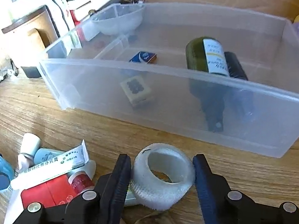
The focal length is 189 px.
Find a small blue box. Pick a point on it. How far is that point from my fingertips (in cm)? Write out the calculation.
Where the fingertips would meet: at (162, 165), depth: about 12.9 cm
Small blue box: at (143, 57), depth: about 25.0 cm
Ahead = object depth - fingertip depth = 25.0 - 12.9 = 12.1 cm
Right of the fingertips: about -2.4 cm
Down from the fingertips: about -11.3 cm
Straight-line distance = sqrt(ahead^2 + right^2 + down^2) = sqrt(12.1^2 + (-2.4)^2 + (-11.3)^2) = 16.7 cm
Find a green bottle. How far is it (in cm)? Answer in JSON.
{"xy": [207, 57], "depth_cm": 16.6}
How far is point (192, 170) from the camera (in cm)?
10.9
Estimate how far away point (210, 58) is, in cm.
16.6
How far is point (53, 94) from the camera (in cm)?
19.8
